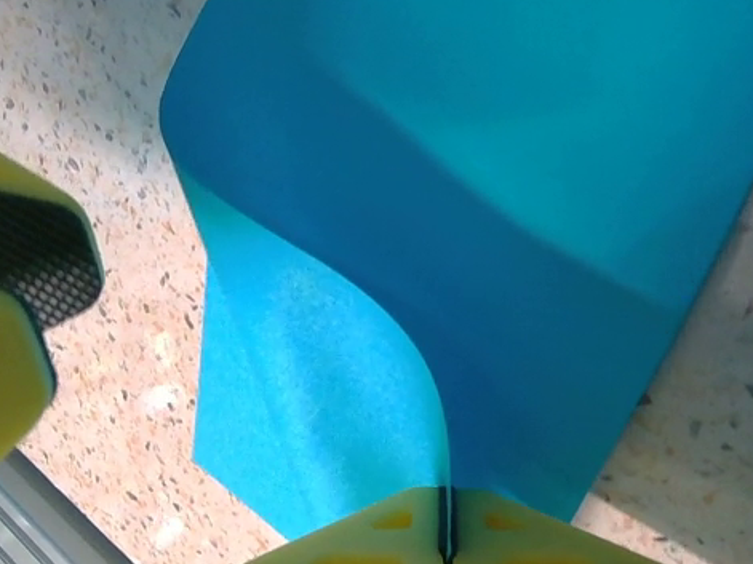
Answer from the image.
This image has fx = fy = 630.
Euclidean distance, fingertips → the sheet at pixel [568, 91]? Tell me briefly. Answer: Close to 6.4 cm.
